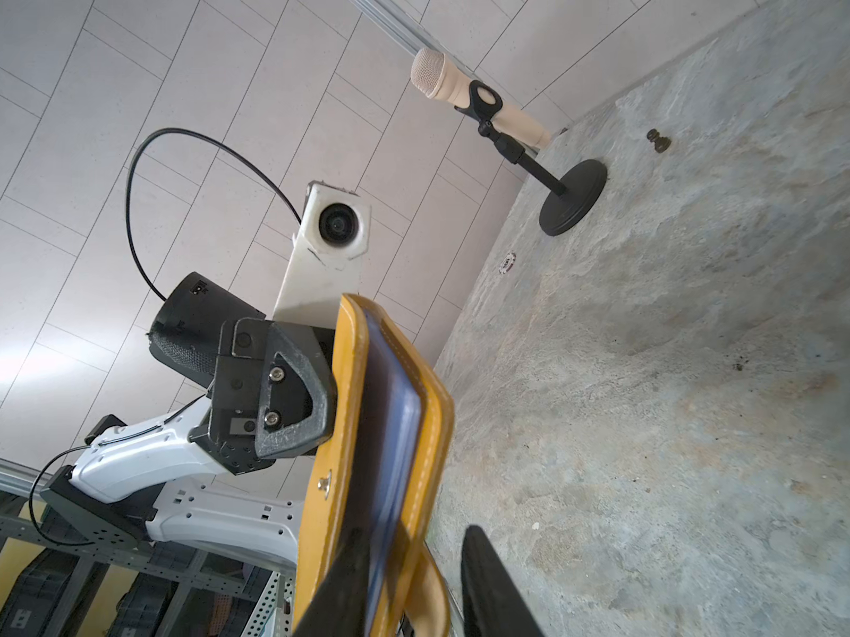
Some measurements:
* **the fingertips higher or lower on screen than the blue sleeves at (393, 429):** lower
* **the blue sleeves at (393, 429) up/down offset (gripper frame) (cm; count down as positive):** -2.3
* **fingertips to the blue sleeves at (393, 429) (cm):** 2.8
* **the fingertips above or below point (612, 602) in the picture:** above
